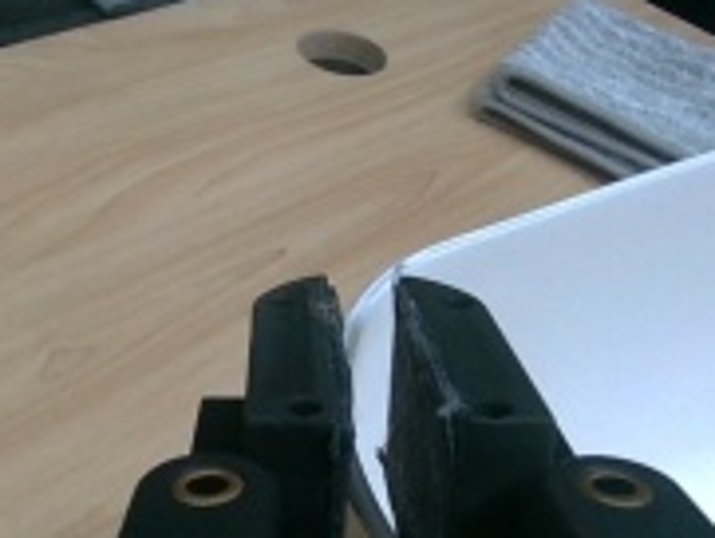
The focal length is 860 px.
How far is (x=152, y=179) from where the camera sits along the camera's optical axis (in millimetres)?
364

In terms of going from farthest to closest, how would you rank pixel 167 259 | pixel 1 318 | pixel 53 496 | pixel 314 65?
pixel 314 65, pixel 167 259, pixel 1 318, pixel 53 496

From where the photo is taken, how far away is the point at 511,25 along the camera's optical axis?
1.791 ft

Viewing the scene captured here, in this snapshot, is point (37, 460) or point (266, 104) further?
point (266, 104)

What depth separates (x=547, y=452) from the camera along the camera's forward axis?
7.7 cm

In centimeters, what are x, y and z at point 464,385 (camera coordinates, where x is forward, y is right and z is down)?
(8.3, 1.0, 1.1)

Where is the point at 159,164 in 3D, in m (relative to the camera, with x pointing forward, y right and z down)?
(0.373, -0.087, -0.046)

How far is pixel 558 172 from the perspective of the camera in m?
0.432

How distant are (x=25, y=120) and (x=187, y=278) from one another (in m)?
0.123

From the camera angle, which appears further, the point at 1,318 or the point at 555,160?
the point at 555,160

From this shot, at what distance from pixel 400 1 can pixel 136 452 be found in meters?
0.371

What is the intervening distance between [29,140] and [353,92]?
0.547ft

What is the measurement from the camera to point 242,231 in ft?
1.152

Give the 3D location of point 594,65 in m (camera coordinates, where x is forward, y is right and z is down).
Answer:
(0.476, 0.124, -0.107)

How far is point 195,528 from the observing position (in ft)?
0.211

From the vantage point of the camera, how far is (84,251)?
32.3cm

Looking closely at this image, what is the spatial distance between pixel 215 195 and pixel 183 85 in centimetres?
8.7

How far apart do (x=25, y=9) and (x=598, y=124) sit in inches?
56.19

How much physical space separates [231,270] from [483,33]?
27.4 cm

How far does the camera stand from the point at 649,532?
0.067 m

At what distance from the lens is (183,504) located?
6.7 cm

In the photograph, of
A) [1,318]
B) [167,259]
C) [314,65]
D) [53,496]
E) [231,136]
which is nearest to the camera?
[53,496]

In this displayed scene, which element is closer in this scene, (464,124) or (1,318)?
(1,318)
